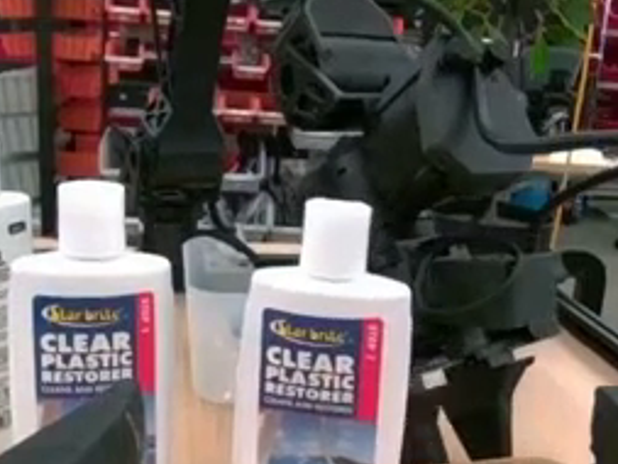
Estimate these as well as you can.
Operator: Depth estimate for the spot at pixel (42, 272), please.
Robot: About 31.5 cm from the camera.
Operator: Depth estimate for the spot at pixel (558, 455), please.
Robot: About 49.5 cm from the camera.
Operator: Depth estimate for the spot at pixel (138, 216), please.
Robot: About 74.7 cm from the camera.
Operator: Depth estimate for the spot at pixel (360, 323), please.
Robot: About 31.1 cm from the camera.
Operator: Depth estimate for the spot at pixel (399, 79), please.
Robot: About 44.0 cm from the camera.
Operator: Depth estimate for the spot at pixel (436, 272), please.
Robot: About 38.9 cm from the camera.
